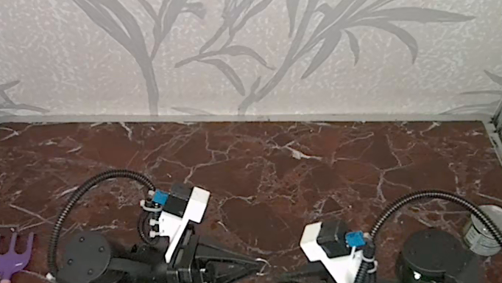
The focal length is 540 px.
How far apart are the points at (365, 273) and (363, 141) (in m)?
0.677
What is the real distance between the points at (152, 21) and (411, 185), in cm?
63.5
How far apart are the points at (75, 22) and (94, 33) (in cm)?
4.3
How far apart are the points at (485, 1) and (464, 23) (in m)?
0.058
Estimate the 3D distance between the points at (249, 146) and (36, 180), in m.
0.459
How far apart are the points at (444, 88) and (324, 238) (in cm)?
81.8
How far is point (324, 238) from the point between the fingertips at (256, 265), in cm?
12.4
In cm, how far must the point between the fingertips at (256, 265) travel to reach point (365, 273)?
14.2
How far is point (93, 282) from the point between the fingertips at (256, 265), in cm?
19.5
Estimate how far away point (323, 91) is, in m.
1.226
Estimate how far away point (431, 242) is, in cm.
54.1
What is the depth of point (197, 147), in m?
1.192
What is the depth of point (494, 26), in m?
1.108
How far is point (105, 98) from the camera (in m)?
1.238
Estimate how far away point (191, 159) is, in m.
1.168
